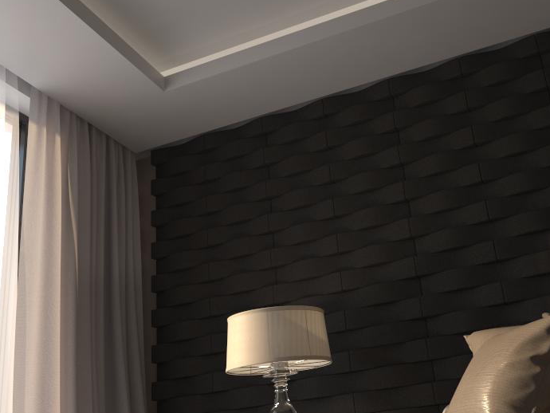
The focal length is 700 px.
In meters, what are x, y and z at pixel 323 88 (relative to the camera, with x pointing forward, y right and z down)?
(3.84, 0.27, -0.65)

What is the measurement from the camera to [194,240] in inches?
163

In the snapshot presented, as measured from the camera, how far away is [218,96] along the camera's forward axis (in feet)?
12.6

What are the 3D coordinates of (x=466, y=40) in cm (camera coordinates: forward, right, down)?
(343, 97, -84)

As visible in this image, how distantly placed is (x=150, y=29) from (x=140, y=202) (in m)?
1.32

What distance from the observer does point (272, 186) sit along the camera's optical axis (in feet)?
13.0

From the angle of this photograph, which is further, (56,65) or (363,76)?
(363,76)

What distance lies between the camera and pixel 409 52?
3.51 meters

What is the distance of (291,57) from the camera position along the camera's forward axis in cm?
350

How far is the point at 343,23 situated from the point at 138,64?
104 cm

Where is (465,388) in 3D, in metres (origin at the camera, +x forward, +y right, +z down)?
(2.18, 0.60, 0.57)

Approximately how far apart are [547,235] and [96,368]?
2.33m

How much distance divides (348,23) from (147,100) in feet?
3.98

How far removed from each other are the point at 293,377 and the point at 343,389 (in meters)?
0.27

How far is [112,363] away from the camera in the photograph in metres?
3.83

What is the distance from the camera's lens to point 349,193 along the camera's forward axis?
372 centimetres

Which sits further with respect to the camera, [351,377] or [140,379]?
[140,379]

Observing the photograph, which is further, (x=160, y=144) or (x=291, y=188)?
(x=160, y=144)

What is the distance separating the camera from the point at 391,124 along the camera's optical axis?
3.67 m

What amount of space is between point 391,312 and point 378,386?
0.36 m

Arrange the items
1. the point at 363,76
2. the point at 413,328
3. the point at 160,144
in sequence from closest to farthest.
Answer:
the point at 413,328 < the point at 363,76 < the point at 160,144

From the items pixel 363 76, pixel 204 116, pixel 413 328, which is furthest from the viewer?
pixel 204 116

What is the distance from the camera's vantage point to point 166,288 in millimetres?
4156
